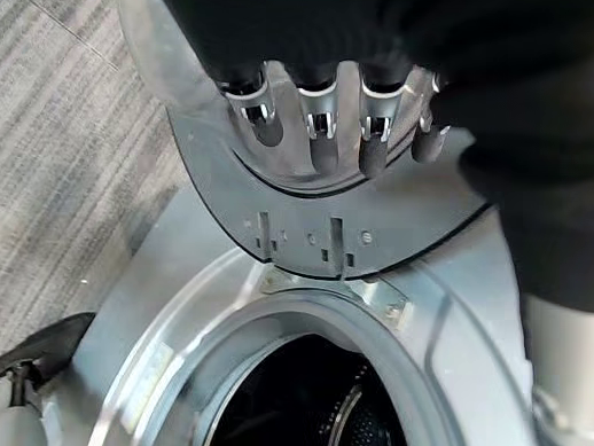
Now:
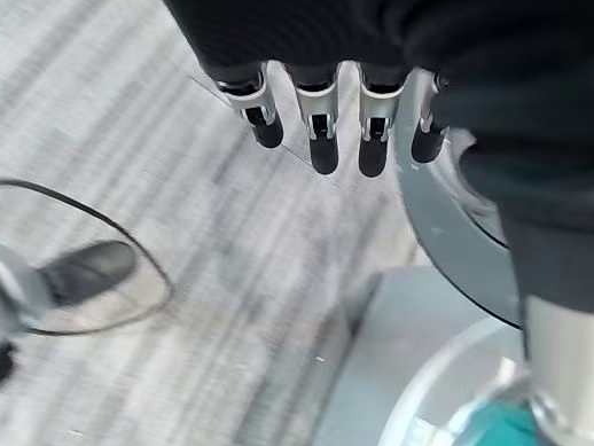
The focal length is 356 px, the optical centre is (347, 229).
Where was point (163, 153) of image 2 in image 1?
out of view
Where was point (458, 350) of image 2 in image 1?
[216, 273]
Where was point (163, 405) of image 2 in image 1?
out of view
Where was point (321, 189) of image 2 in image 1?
[91, 71]
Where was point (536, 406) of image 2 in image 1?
on the gripper
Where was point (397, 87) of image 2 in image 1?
on the gripper
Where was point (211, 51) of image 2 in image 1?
on the gripper
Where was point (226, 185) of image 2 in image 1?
out of view
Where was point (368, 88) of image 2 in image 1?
on the gripper
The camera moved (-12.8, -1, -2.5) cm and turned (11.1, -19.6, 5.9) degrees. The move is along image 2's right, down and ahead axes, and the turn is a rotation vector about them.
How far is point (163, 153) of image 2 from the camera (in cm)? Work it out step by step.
Match in image 1: out of view, so can't triangulate
Depth ≈ 51.6 cm
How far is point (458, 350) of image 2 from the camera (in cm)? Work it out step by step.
Match in image 1: (216, 273)
Lens distortion: small
With the camera's turn undone = (216, 273) rotated by (-11.1, 19.6, -5.9) degrees = (349, 348)
Parallax in x = 349 - 458 = -109 px
Pixels from centre = 349 - 347 = 2 px
Depth = (focal length · move right - pixels from centre · move ahead) / parallax = (356 · (-12.8) - 2 · (-2.5)) / (-109) = (-4556.8 - (-5)) / (-109) = -4551.8 / (-109) = 41.8 cm
